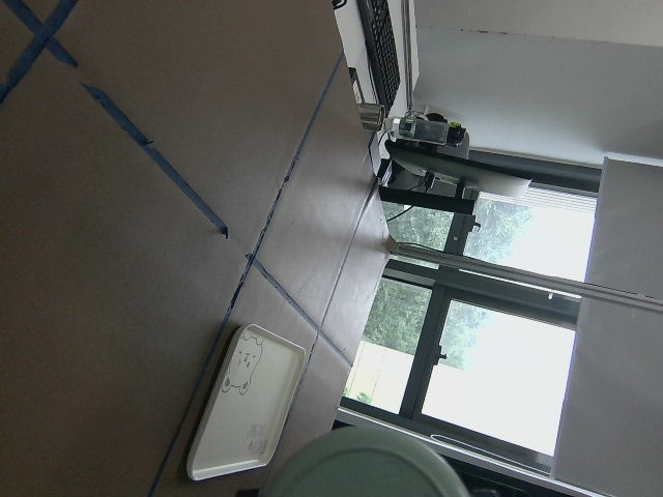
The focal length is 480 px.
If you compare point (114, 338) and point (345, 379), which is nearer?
point (114, 338)

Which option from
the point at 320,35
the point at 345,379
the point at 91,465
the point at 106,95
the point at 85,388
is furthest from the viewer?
the point at 345,379

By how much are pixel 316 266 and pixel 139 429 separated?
1.551 ft

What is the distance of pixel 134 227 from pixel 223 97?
18.2cm

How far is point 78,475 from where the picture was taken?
0.452 metres

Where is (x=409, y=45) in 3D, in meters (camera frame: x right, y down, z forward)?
(0.244, -0.649, 1.513)

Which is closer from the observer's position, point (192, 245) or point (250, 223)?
point (192, 245)

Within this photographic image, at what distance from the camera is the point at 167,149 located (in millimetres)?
469

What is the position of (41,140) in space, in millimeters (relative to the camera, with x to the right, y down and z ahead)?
(-208, -80, 345)

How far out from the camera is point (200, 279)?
0.572 metres

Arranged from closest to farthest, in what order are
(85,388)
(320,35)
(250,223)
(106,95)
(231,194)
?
(106,95) < (85,388) < (231,194) < (250,223) < (320,35)

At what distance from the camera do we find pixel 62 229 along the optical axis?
378 millimetres

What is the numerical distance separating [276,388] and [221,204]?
424 millimetres

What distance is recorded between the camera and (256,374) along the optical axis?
0.779 metres

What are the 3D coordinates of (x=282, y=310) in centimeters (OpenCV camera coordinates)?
(-8.5, 10.1, 82.4)

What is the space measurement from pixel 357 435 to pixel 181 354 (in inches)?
17.17

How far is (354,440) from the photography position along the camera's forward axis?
0.178m

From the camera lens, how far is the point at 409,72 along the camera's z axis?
5.274ft

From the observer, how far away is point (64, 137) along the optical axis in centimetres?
36.1

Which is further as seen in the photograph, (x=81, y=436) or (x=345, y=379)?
(x=345, y=379)

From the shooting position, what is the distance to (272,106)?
641 mm

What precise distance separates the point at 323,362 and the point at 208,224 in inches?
25.38

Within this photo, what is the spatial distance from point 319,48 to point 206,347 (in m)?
0.469
